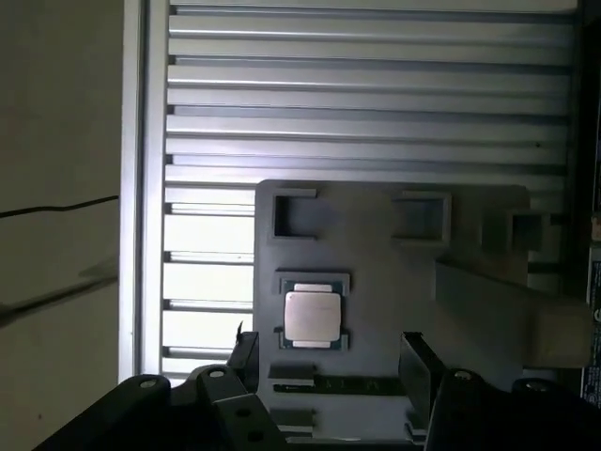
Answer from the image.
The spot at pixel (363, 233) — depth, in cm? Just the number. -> 29.3
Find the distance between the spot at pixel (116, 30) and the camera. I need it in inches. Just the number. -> 44.1
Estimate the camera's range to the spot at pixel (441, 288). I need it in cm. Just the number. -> 27.9
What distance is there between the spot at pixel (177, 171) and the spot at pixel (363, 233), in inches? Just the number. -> 6.2
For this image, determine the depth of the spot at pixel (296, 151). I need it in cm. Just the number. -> 29.8
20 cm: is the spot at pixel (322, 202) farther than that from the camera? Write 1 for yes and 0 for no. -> 1
